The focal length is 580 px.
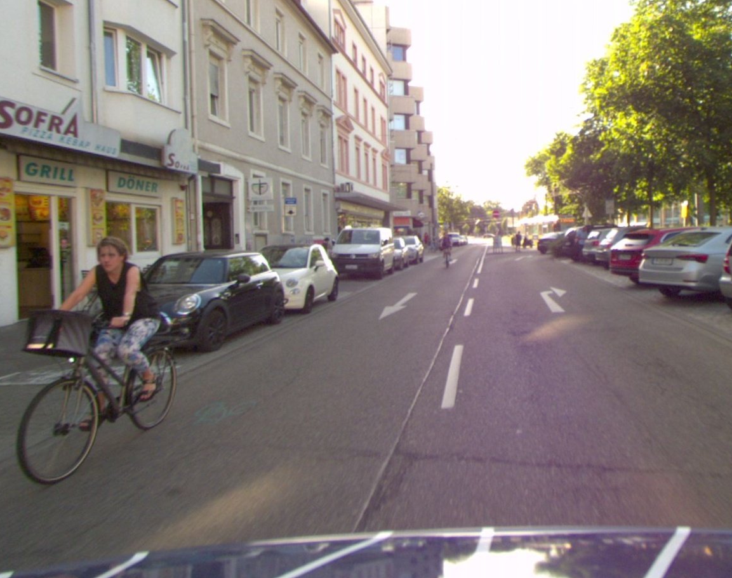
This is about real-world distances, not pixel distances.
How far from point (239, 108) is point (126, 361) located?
56.0ft

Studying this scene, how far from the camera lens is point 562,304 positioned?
12748 millimetres

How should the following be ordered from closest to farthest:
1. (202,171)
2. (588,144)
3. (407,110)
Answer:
(202,171)
(588,144)
(407,110)

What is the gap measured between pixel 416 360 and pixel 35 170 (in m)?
8.52

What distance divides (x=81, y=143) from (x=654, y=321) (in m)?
10.9

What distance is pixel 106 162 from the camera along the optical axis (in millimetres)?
12335

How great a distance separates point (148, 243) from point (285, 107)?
11.6m

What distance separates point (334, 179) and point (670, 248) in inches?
911

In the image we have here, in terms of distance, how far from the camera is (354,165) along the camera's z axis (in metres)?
36.5

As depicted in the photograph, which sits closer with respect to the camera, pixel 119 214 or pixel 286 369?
pixel 286 369

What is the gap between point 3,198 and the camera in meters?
11.5

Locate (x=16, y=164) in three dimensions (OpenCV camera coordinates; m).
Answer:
(-6.00, -2.31, 11.81)

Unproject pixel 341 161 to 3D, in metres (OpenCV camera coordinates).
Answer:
(-1.04, -7.51, 34.38)

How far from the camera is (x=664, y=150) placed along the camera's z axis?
17644 mm

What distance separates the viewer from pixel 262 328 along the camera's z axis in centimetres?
1195

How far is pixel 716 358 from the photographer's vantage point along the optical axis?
6814 mm

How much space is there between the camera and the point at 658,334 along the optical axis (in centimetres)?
855

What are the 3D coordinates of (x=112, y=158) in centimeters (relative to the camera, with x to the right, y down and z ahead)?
(-470, -259, 1237)

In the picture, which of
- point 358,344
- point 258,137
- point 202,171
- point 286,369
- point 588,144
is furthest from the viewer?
point 588,144

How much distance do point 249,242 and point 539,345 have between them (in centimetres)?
1456

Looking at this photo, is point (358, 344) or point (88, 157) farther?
point (88, 157)

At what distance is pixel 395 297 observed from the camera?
641 inches

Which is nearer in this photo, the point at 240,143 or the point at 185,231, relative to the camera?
the point at 185,231
